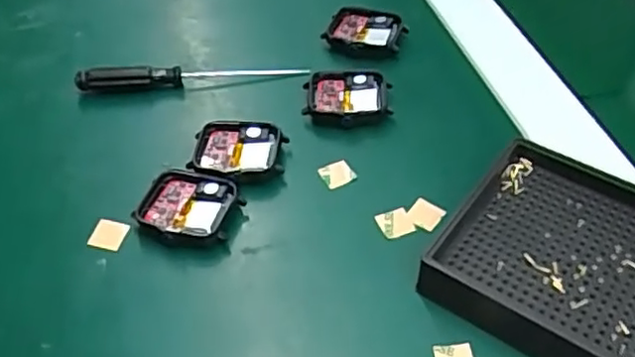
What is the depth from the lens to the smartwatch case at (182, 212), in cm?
32.0
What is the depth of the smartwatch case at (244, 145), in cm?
34.4
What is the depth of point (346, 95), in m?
0.362
